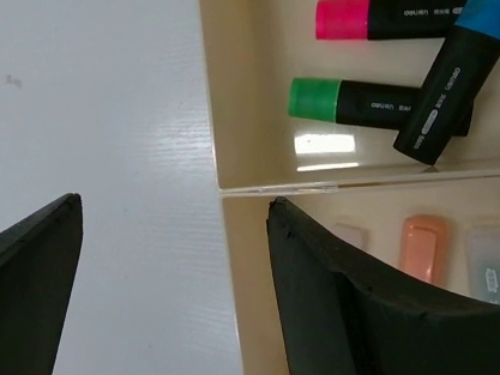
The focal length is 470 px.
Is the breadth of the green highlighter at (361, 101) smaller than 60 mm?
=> yes
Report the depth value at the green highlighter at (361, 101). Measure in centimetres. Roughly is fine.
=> 28 cm
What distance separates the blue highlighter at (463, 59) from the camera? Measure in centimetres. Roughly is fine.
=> 24 cm
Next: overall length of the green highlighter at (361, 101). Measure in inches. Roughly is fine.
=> 3 in
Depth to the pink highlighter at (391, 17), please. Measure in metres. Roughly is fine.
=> 0.27 m
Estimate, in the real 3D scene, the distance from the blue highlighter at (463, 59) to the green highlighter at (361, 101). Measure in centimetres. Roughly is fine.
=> 6 cm
